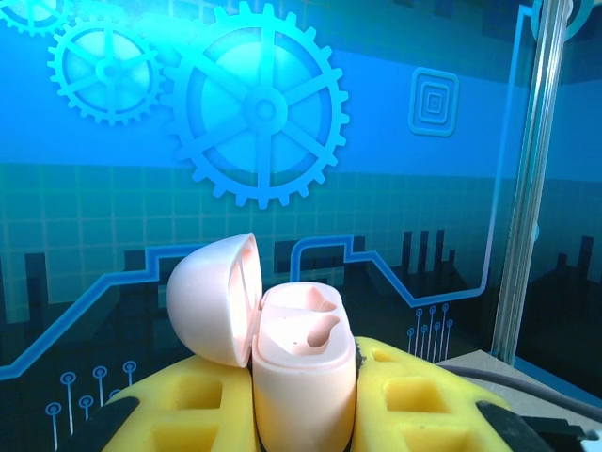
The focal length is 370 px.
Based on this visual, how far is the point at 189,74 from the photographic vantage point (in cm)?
48.4

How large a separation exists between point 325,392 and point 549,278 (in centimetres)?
89.4

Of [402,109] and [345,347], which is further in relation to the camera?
[402,109]

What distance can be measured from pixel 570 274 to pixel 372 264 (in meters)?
0.429

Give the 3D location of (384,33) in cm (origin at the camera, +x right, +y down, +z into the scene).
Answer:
(13.8, -31.8, 60.3)

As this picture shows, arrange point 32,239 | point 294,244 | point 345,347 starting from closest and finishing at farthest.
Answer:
1. point 345,347
2. point 32,239
3. point 294,244

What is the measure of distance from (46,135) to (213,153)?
19.8 centimetres

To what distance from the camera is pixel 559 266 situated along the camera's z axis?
2.491 ft

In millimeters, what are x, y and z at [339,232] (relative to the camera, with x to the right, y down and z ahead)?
(65, 11, 630)

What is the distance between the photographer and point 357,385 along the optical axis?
67mm

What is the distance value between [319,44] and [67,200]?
0.414 metres

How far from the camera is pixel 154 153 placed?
0.481 metres

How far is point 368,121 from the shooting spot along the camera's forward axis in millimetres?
619

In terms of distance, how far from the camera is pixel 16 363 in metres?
0.449

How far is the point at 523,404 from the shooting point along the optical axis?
0.659 m

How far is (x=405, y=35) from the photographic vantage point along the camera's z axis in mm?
621

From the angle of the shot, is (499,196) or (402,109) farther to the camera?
(499,196)

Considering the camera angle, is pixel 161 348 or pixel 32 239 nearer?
pixel 32 239

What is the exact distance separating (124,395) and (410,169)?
26.31 inches

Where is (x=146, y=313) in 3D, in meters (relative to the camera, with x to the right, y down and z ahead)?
(-0.216, 0.122, 0.509)

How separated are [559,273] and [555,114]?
0.332 metres

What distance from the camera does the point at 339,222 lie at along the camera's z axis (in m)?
0.626

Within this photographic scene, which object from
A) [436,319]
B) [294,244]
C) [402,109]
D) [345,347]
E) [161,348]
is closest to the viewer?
[345,347]
